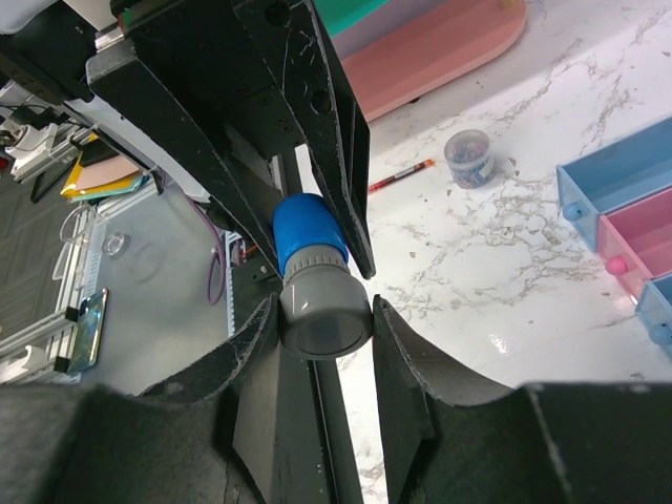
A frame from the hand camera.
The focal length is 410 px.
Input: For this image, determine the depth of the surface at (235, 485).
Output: Estimated at 71 mm.
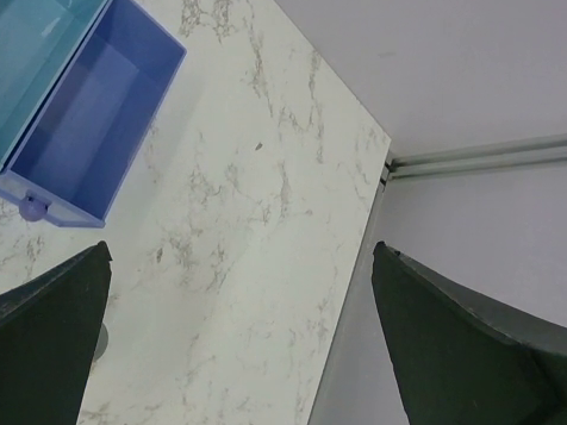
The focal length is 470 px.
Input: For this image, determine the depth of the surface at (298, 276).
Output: Estimated at 567 mm.
